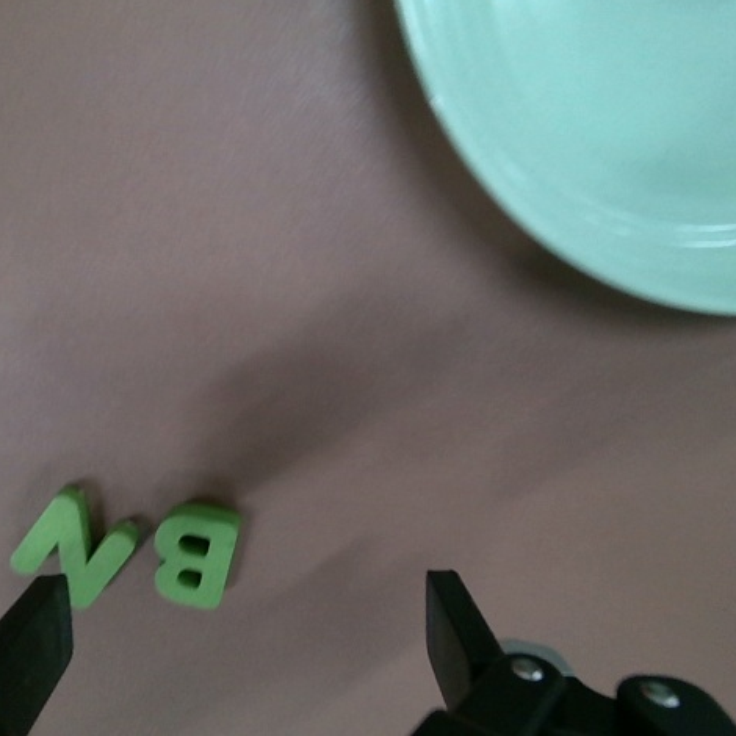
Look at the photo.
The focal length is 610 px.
[request] If something struck the green zigzag letter on its right as seen in the photo, would the green zigzag letter move toward the edge or the middle of the frame? Format: JSON
[reply] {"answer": "the edge"}
[request] Is the horizontal gap from the green zigzag letter to the right edge bigger than half the image width? Format: JSON
[reply] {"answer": "yes"}
